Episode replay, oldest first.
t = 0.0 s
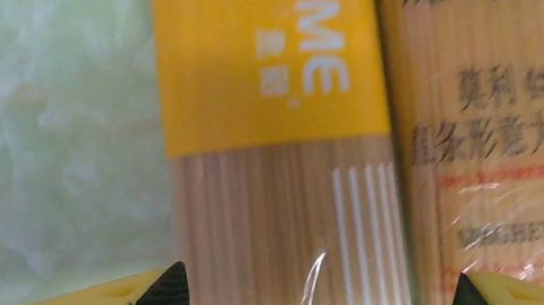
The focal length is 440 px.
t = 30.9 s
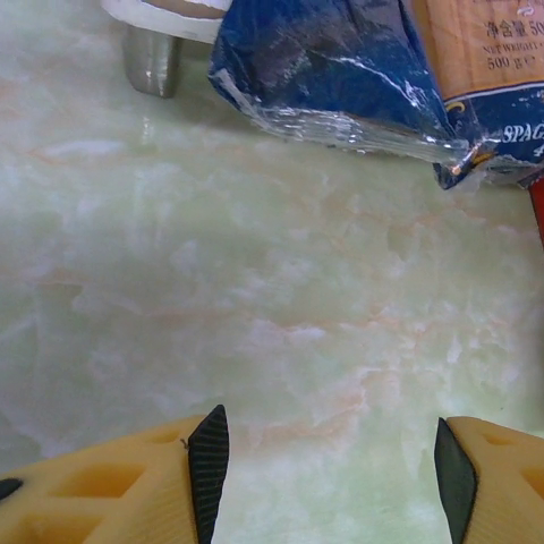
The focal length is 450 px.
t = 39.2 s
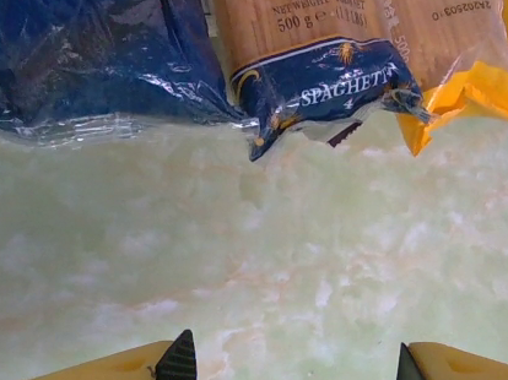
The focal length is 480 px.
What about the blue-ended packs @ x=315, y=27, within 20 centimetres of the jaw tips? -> yes
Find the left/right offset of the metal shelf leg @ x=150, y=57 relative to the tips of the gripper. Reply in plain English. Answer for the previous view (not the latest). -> Measured sideways from the fingers, the position of the metal shelf leg @ x=150, y=57 is 7.7 centimetres to the left.
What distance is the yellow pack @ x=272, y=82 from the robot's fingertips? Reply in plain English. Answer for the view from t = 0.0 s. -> Straight-line range from the fingertips to the yellow pack @ x=272, y=82: 6.9 centimetres.
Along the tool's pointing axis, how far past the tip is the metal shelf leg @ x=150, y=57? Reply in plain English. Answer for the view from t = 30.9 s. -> Looking down the gripper's axis, the fingertips are behind the metal shelf leg @ x=150, y=57 by 13.4 centimetres.
